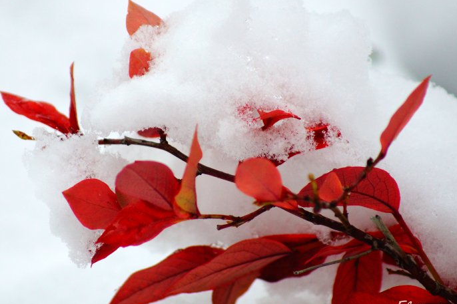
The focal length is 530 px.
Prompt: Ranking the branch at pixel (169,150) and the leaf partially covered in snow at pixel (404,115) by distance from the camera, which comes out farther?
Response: branch

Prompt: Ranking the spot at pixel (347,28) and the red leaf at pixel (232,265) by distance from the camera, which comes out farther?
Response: spot at pixel (347,28)

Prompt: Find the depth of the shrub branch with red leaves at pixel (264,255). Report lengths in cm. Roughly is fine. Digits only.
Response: 20

